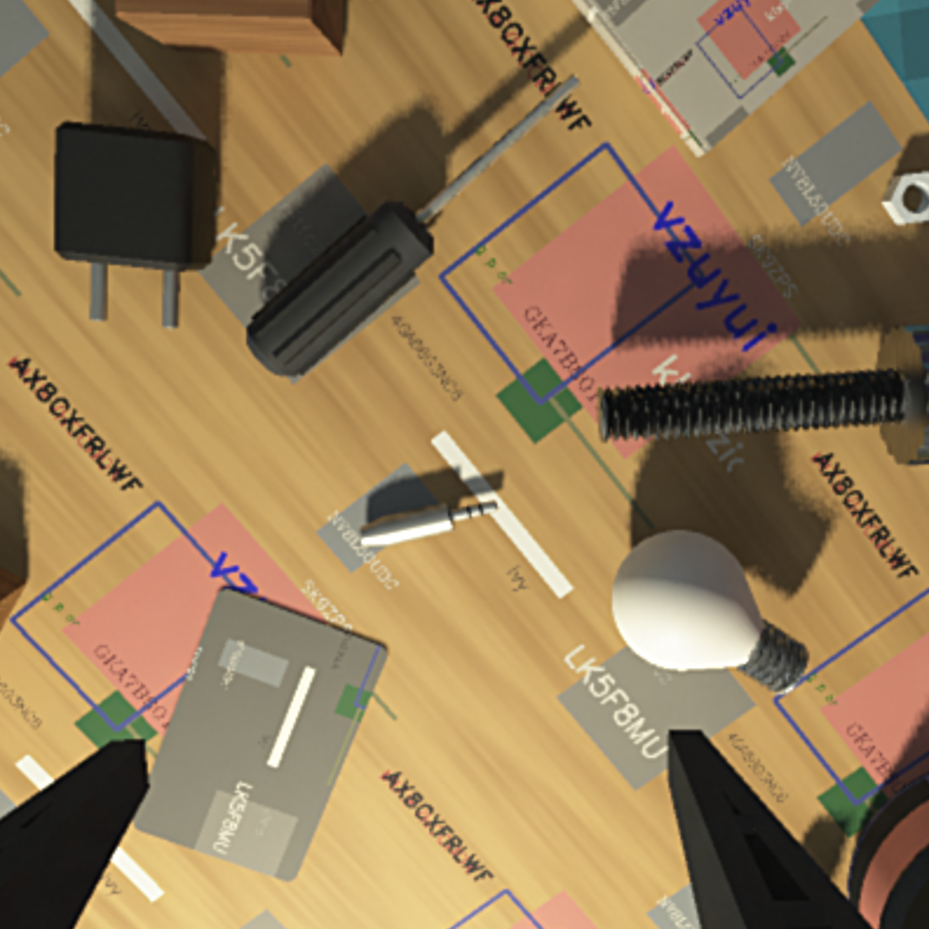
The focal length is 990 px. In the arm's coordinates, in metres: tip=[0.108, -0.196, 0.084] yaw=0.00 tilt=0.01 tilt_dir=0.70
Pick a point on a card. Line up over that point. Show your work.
Card: at (259, 735)
Going straight down, the gripper lands at: (466, 459)
Error right in the picture ≈ -0.066 m
Error up in the picture ≈ -0.085 m
Picture right, in the arm's axes = (cos(yaw), sin(yaw)) = (cos(0.00), sin(0.00)) = (1.000, 0.000)
Picture up, in the arm's axes = (-sin(yaw), cos(yaw)) = (0.000, 1.000)
Move = error right × picture right + error up × picture up = -0.066 × (1.000, 0.000) + (-0.085) × (0.000, 1.000) = (-0.066, -0.085) m
Target = tip + move = (0.108, -0.196) + (-0.066, -0.085) = (0.042, -0.281) m
Length of the move = √((-0.066)² + (-0.085)²) = 0.108 m
Lined up to begin with (within 0.02 m)? 0.108 ≥ 0.02, so no
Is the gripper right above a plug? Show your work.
Plug: at (418, 524)
Going straight down, the gripper lands at: (466, 459)
Error right in the picture ≈ -0.014 m
Error up in the picture ≈ -0.017 m
Picture right, in the arm's axes = (cos(yaw), sin(yaw)) = (cos(0.00), sin(0.00)) = (1.000, 0.000)
Picture up, in the arm's axes = (-sin(yaw), cos(yaw)) = (0.000, 1.000)
Move = error right × picture right + error up × picture up = -0.014 × (1.000, 0.000) + (-0.017) × (0.000, 1.000) = (-0.014, -0.017) m
Target = tip + move = (0.108, -0.196) + (-0.014, -0.017) = (0.094, -0.213) m
Length of the move = √((-0.014)² + (-0.017)²) = 0.022 m
Lined up (within 0.02 m)? 0.022 ≥ 0.02, so no
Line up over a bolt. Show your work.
Bolt: at (902, 397)
Going straight down, the gripper lands at: (466, 459)
Error right in the picture ≈ 0.116 m
Error up in the picture ≈ 0.020 m
Picture right, in the arm's axes = (cos(yaw), sin(yaw)) = (cos(0.00), sin(0.00)) = (1.000, 0.000)
Picture up, in the arm's axes = (-sin(yaw), cos(yaw)) = (0.000, 1.000)
Move = error right × picture right + error up × picture up = 0.116 × (1.000, 0.000) + 0.020 × (0.000, 1.000) = (0.116, 0.020) m
Target = tip + move = (0.108, -0.196) + (0.116, 0.020) = (0.224, -0.176) m
Length of the move = √(0.116² + 0.020²) = 0.118 m
Lined up to begin with (within 0.02 m)? 0.118 ≥ 0.02, so no
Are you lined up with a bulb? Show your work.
Bulb: at (700, 613)
Going straight down, the gripper lands at: (466, 459)
Error right in the picture ≈ 0.062 m
Error up in the picture ≈ -0.034 m
Picture right, in the arm's axes = (cos(yaw), sin(yaw)) = (cos(0.00), sin(0.00)) = (1.000, 0.000)
Picture up, in the arm's axes = (-sin(yaw), cos(yaw)) = (0.000, 1.000)
Move = error right × picture right + error up × picture up = 0.062 × (1.000, 0.000) + (-0.034) × (0.000, 1.000) = (0.062, -0.034) m
Target = tip + move = (0.108, -0.196) + (0.062, -0.034) = (0.170, -0.230) m
Length of the move = √(0.062² + (-0.034)²) = 0.071 m
Lined up (within 0.02 m)? 0.071 ≥ 0.02, so no
